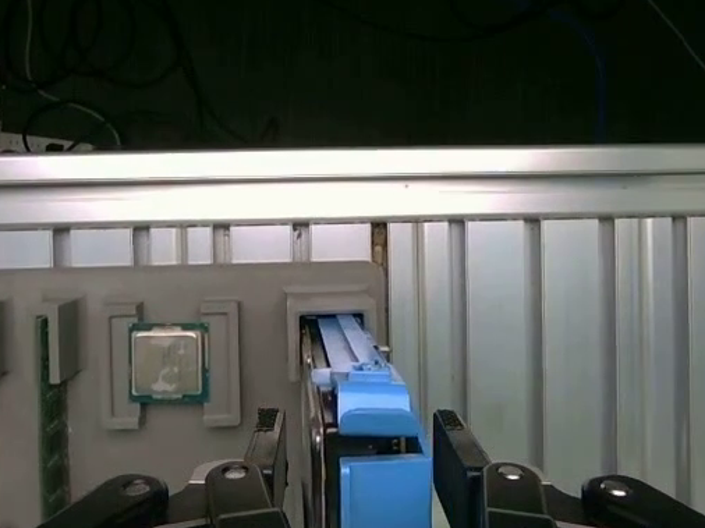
* **3D dist the grey plastic holder plate located at (248, 303) to the square silver processor chip located at (167, 358):** 0.045 metres
* **the square silver processor chip est. width:** 0.034 metres
